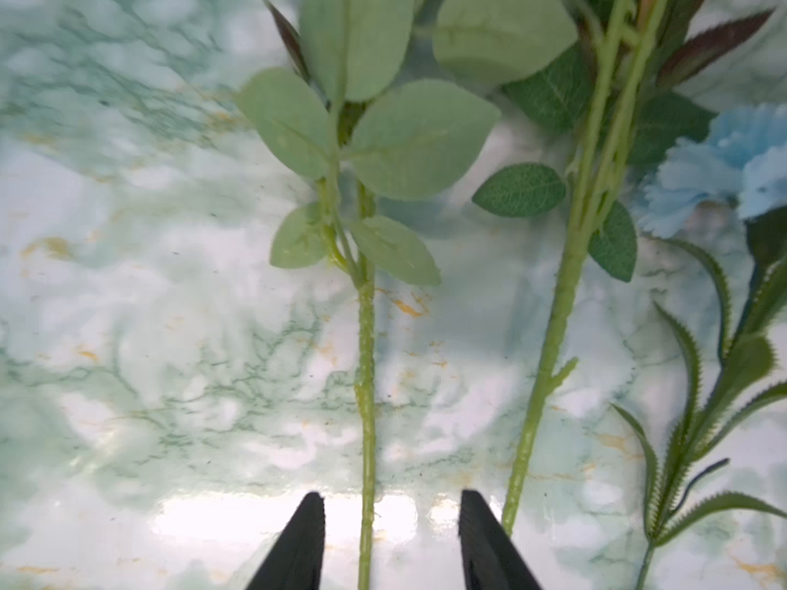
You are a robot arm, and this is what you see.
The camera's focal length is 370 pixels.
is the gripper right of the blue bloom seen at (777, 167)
Nope.
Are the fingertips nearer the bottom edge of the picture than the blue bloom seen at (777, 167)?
Yep.
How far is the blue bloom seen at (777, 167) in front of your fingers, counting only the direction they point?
Approximately 1.8 in.
